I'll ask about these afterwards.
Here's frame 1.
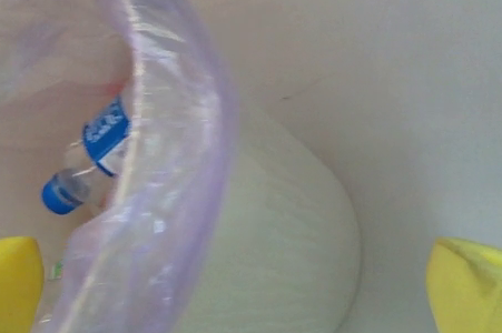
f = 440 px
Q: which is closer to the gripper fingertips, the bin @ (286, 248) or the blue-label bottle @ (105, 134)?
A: The bin.
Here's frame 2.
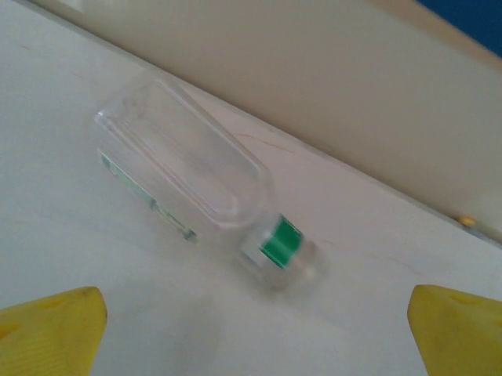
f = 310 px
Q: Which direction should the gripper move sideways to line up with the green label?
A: Left.
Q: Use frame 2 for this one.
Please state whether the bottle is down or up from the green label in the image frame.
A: Up.
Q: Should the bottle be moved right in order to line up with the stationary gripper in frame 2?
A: Yes.
